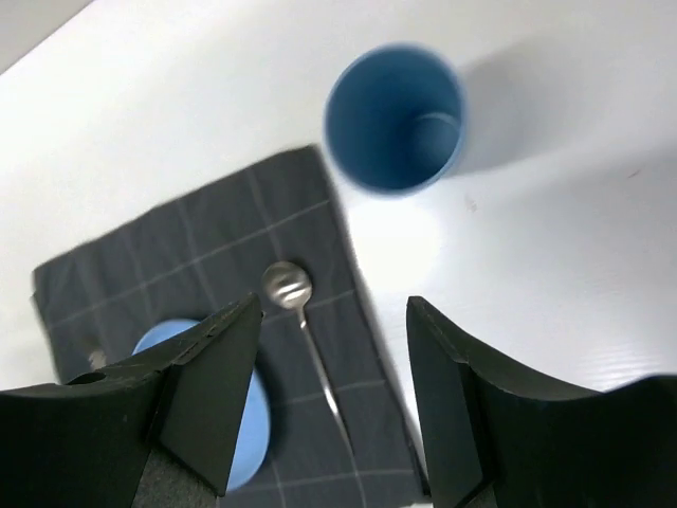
Say whether the arm needs to shift left or right to align with the cup at [396, 105].
right
what is distance of the spoon at [288, 286] to the camera
41.4 cm
Still short of the blue plate at [255, 428] after the jaws advance 10 cm straight ahead?
no
Guess how far the cup at [396, 105] is from the lens.
30.8 cm
